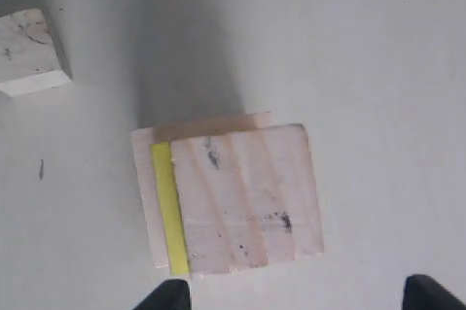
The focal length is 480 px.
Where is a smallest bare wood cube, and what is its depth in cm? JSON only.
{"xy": [21, 51], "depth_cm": 30.7}
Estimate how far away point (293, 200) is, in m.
0.182
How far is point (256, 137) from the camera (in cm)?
17.9
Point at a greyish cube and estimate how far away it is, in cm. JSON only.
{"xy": [246, 198], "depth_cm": 17.8}
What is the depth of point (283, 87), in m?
0.386
